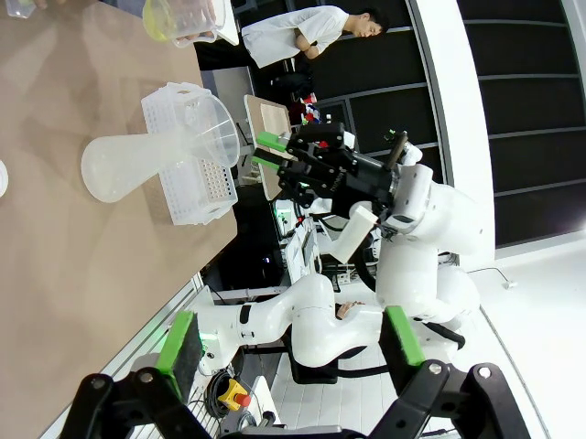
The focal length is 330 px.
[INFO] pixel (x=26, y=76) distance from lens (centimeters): 30.3
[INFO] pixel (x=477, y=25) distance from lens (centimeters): 355.0
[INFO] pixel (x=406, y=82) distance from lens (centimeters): 423.7
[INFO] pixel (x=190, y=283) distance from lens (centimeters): 91.7
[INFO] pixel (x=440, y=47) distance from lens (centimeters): 374.8
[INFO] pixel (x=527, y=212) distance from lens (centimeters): 411.4
